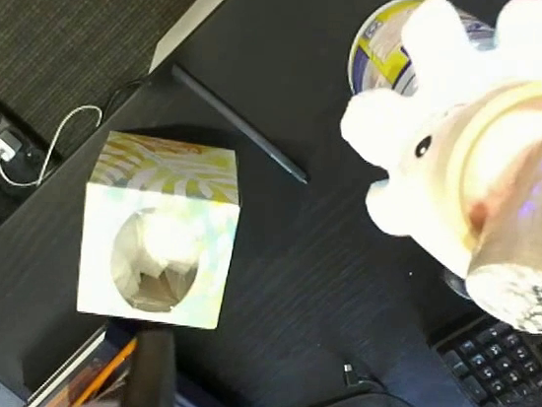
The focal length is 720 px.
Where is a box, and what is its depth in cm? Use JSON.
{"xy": [161, 191], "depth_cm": 53.2}
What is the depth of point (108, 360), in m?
0.69
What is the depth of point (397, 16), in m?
0.56
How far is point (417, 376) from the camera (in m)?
0.78
